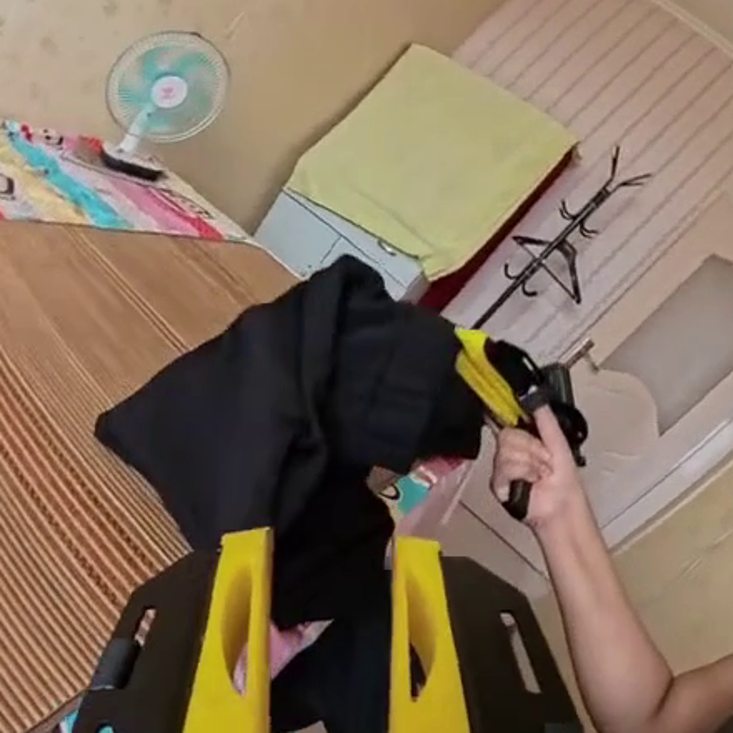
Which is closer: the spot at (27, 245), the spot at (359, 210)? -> The spot at (27, 245).
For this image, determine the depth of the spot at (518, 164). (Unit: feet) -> 7.4 feet.
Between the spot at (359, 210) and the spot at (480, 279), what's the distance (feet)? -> 2.4 feet.
